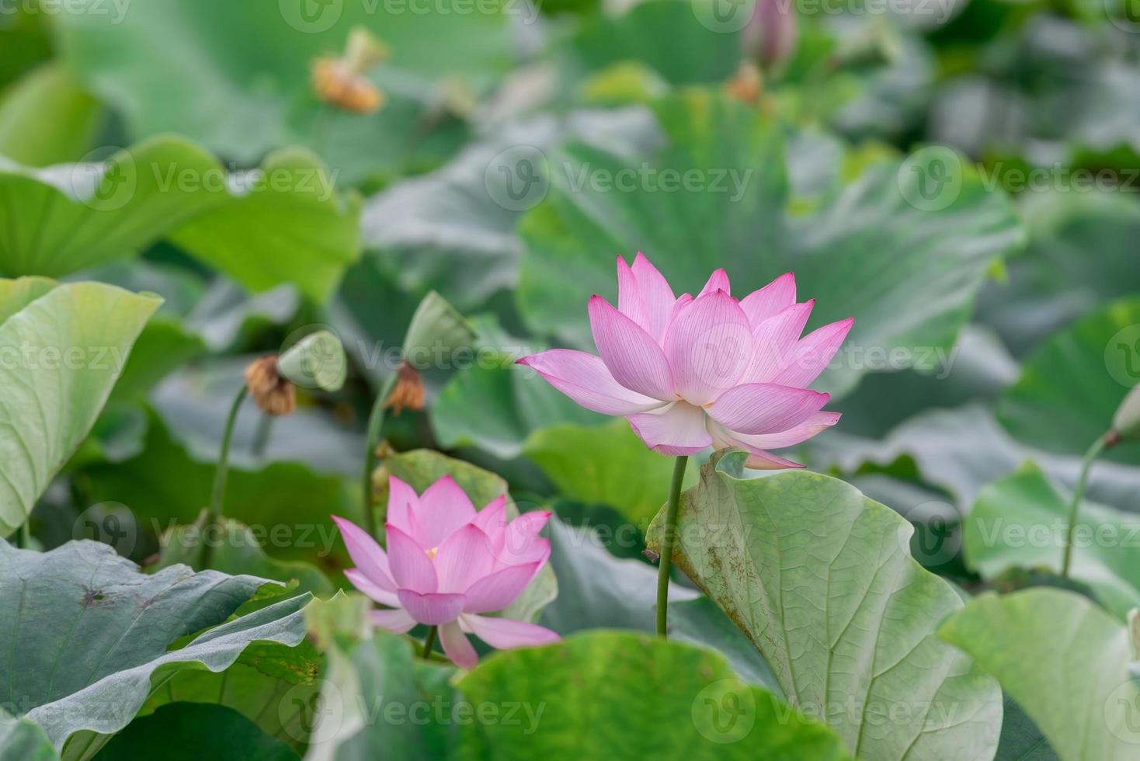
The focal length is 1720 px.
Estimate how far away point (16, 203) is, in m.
1.497
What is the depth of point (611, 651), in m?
0.970
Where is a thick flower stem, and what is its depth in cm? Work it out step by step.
Location: (668, 544)
Edge pixels: (659, 636), (679, 458)
Span in the image = sqrt((679 - 659)^2 + (636 - 458)^2) = 179 px
Physical span ≈ 11.0 cm
Depth = focal length * physical span / span in the image = 1720 * 11.0 / 179 = 105.7 cm
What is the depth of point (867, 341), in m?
1.711
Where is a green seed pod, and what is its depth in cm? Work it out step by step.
Location: (436, 333)
Edge pixels: (411, 365), (453, 307)
Span in the image = sqrt((453 - 411)^2 + (365 - 307)^2) = 72 px
Physical span ≈ 5.1 cm
Depth = focal length * physical span / span in the image = 1720 * 5.1 / 72 = 121.8 cm
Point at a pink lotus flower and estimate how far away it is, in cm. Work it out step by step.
Location: (701, 365)
Edge pixels: (519, 360), (827, 394)
Span in the image = sqrt((827 - 519)^2 + (394 - 360)^2) = 310 px
Physical span ≈ 18.7 cm
Depth = focal length * physical span / span in the image = 1720 * 18.7 / 310 = 103.8 cm
